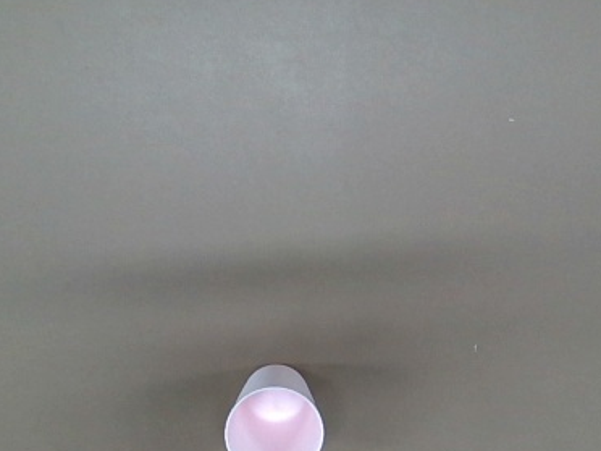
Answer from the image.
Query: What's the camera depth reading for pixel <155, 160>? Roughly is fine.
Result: 53 centimeters.
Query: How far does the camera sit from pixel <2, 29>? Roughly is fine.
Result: 51 centimeters.
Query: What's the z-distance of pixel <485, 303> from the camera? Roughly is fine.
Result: 55 centimeters.
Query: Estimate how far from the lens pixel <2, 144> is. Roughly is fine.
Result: 52 centimeters.
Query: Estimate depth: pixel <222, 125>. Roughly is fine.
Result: 52 centimeters.
